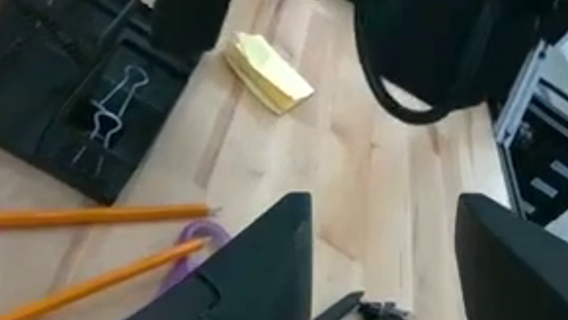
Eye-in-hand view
Input: If I drew a straight line from the spot at (67, 41) to the binder clip at (116, 114), how long would it be? Give it in centimetres. Leave out the unit.
Output: 5.0
Input: If you stretched a string from the organizer at (71, 63) straight to the spot at (246, 71), how long would it be? Give it in centimetres. Leave out the unit.
Output: 14.9
Input: the depth at the binder clip at (116, 114)? Give it in centimetres. Leave out the unit.
Output: 37.9
Input: What's the z-distance of the organizer at (71, 63) from the camera? Give it in centimetres. Leave out the unit.
Output: 36.8
Input: From this vantage point, how far off is the spot at (67, 41)? Give it in centimetres. Leave out the unit.
Output: 35.5
Input: how far is the spot at (59, 317) from the spot at (188, 123) in real life
Give it in centimetres. Leave out the unit.
Output: 15.5
Input: Is the camera closer to the spot at (350, 120) than to the spot at (188, 123)?
Output: Nope.
